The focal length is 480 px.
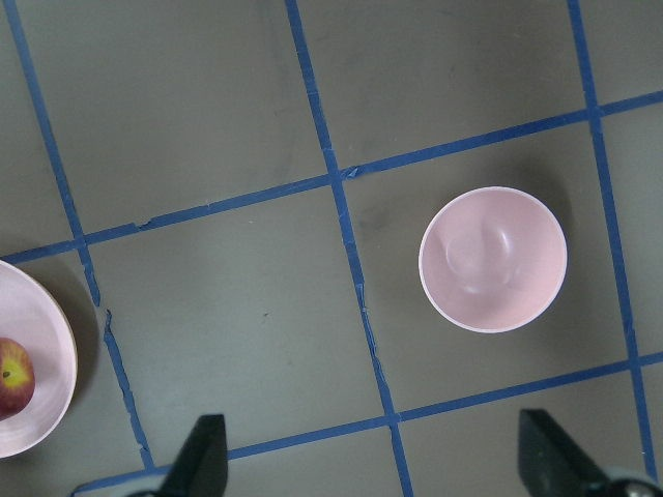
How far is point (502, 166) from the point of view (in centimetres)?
43.0

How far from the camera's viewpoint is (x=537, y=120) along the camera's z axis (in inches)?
16.66

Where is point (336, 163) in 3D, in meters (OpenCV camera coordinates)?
(0.003, -0.078, 0.430)

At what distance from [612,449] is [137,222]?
1.646 feet

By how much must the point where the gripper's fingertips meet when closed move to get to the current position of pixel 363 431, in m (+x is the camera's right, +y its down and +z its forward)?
(0.017, 0.118, 0.305)

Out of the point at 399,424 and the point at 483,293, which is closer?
the point at 483,293

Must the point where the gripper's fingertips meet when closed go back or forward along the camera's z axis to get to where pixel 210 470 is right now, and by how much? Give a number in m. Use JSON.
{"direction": "back", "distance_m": 0.033}

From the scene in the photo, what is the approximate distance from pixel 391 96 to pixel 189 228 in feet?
0.71

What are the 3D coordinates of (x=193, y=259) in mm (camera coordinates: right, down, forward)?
(-129, 8, 443)

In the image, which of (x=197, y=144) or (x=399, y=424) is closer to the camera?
(x=197, y=144)

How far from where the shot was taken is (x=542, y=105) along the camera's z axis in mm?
421

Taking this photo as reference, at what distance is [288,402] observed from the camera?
0.46 meters

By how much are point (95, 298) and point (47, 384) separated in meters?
0.10

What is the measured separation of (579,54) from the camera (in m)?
0.41

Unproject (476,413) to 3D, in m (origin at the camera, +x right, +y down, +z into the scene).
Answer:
(0.138, 0.157, 0.462)

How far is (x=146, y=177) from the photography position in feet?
1.42

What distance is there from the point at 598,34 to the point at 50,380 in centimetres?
58.4

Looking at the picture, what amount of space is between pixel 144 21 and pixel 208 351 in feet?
0.99

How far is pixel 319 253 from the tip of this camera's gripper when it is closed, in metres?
0.29

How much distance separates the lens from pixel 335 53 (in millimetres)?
417

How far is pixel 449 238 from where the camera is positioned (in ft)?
1.42

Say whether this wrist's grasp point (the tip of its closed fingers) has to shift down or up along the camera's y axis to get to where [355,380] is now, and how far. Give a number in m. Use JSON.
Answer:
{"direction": "down", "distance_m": 0.067}

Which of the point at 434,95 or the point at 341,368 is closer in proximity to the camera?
the point at 434,95

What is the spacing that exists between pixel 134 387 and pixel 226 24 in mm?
345

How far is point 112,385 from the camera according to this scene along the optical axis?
0.46 m
